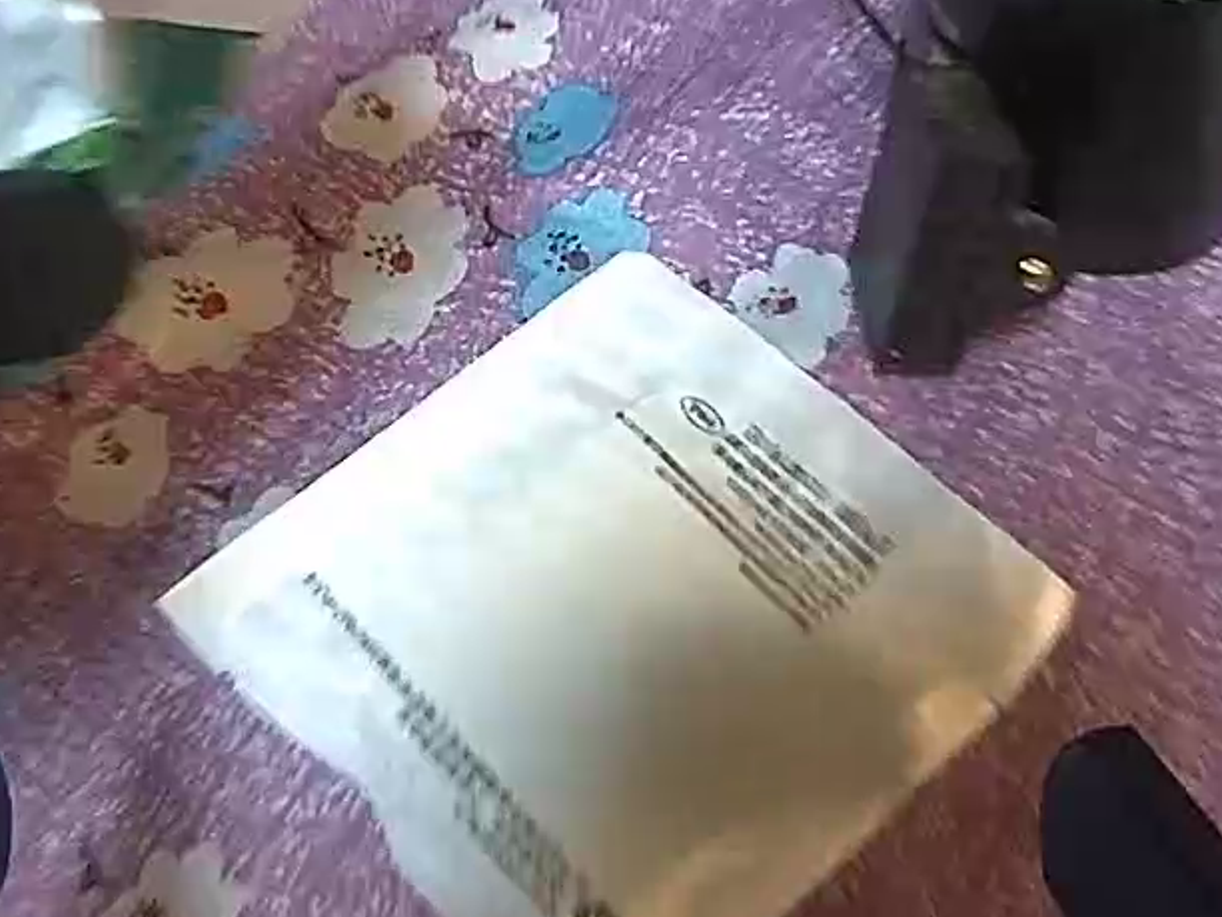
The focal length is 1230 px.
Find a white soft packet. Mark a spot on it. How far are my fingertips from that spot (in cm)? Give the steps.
Where the fingertips would meet: pixel (538, 711), depth: about 12.9 cm
White soft packet: pixel (625, 630), depth: about 13.7 cm
Forward = object depth - fingertip depth = 13.7 - 12.9 = 0.8 cm
Right of the fingertips: about 1.0 cm
Down from the fingertips: about -0.7 cm
Distance = sqrt(forward^2 + right^2 + down^2) = sqrt(0.8^2 + 1.0^2 + (-0.7)^2) = 1.5 cm
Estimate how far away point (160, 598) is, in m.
0.15
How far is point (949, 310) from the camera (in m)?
0.14
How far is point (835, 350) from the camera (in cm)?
15.6
